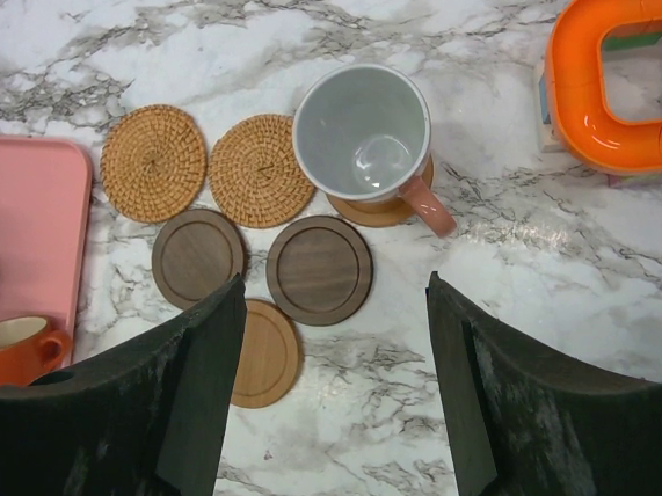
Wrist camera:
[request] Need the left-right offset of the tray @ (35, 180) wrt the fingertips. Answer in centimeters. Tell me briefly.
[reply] 30.1cm to the left to line up with the tray.
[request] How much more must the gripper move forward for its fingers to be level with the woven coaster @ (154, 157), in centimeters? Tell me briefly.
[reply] Approximately 23.3cm.
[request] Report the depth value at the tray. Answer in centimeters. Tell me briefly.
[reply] 43.6cm.
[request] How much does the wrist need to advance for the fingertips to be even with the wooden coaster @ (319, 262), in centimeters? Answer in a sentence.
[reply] That'd be 13.8cm.
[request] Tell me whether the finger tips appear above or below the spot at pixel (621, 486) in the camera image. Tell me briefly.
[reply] The finger tips appear above the spot at pixel (621, 486) in the camera image.
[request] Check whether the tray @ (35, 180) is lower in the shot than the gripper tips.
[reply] No.
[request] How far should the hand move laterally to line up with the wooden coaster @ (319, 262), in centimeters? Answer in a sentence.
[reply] It's 2.1cm to the left.
